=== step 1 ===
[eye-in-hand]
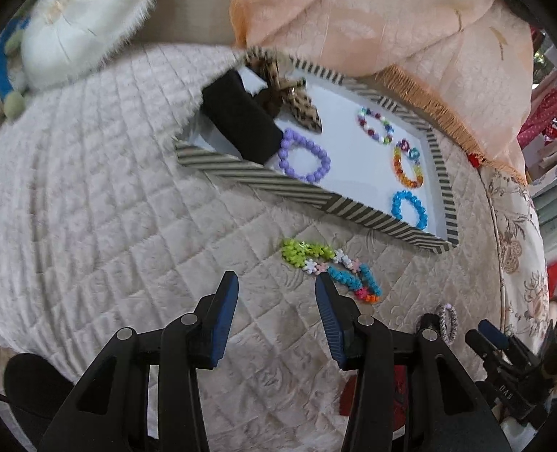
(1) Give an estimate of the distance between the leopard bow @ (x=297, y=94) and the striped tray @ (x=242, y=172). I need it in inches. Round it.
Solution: 5 inches.
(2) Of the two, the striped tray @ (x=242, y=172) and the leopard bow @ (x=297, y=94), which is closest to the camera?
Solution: The striped tray.
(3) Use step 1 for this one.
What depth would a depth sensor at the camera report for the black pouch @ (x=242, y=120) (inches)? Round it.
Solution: 7 inches.
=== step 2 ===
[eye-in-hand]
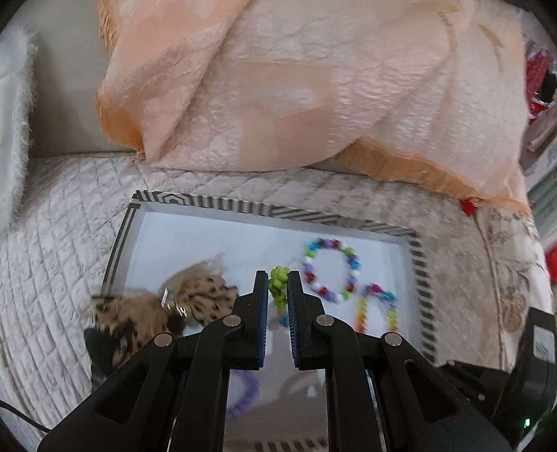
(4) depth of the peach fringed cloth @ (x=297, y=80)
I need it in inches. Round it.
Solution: 7 inches.
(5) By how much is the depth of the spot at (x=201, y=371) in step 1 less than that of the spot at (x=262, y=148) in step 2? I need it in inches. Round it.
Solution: 5 inches.
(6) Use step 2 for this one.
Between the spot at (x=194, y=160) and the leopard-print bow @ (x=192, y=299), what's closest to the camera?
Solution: The leopard-print bow @ (x=192, y=299).
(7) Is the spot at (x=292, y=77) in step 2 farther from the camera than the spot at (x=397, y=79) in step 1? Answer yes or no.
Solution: No.
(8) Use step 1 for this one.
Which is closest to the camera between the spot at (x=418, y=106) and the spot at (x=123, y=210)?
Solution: The spot at (x=123, y=210).
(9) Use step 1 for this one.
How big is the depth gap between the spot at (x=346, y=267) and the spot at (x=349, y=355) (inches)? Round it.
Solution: 5 inches.
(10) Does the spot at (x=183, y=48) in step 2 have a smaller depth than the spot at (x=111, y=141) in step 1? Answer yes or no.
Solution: Yes.
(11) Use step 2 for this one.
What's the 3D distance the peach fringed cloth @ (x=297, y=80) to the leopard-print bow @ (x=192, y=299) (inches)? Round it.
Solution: 9 inches.
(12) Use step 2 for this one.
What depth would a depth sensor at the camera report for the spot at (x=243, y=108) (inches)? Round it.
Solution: 9 inches.
